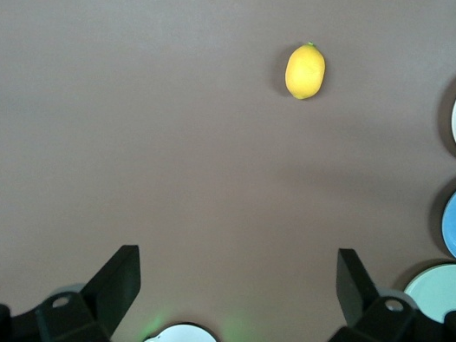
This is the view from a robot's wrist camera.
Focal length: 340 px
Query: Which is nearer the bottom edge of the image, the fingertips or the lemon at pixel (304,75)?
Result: the fingertips
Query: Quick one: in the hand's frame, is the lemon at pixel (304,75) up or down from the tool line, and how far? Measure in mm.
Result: up: 128 millimeters
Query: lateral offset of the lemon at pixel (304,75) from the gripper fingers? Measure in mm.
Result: right: 81 millimeters
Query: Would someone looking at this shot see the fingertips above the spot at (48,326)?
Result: yes
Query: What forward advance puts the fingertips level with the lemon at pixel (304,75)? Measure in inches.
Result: roughly 15.1 inches
